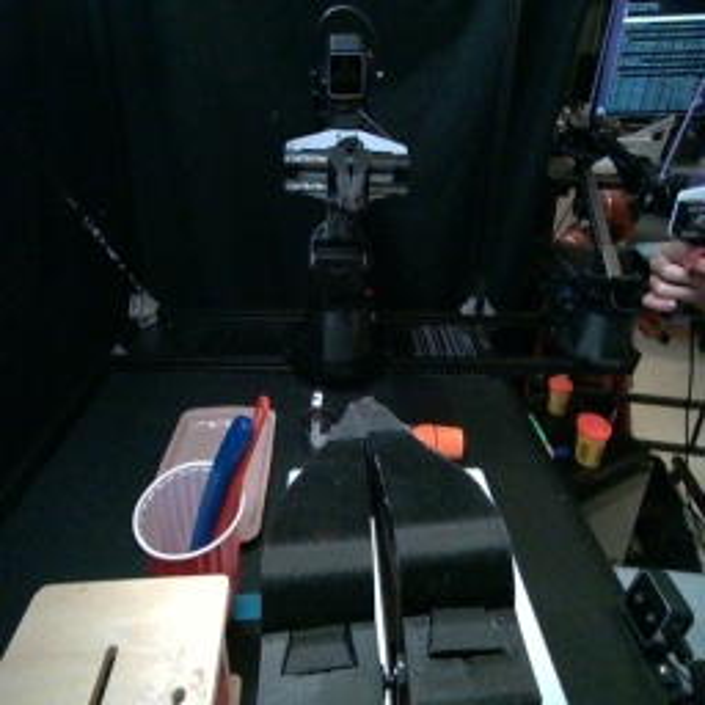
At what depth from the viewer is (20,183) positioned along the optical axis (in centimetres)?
60.0

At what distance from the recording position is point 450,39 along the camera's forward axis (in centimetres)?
80.7

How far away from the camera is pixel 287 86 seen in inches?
32.21

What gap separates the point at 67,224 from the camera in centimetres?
69.5

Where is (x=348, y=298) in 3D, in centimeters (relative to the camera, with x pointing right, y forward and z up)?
(0.6, 73.1, 7.4)

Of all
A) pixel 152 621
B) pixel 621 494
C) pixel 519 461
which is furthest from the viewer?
pixel 621 494

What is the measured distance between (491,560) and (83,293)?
821 millimetres

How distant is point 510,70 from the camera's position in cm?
78.7

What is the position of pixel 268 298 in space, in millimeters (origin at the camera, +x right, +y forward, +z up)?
(-168, 944, 95)

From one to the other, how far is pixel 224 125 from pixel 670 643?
88.8 centimetres

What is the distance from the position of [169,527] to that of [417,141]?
695 mm

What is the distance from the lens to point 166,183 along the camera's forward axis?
867 mm

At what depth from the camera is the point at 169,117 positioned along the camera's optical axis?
0.832 metres

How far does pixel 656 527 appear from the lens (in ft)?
3.852

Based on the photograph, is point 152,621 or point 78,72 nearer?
point 152,621

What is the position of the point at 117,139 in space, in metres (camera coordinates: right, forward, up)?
(-0.445, 0.830, 0.319)

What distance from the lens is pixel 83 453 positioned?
0.610 meters

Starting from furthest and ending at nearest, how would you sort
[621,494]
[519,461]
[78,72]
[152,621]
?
[621,494], [78,72], [519,461], [152,621]

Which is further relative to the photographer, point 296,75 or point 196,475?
point 296,75

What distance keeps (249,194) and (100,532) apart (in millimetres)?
555

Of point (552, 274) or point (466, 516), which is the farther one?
point (552, 274)

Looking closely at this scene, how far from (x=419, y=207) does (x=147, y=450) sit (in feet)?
2.013

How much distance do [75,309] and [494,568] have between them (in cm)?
80.4
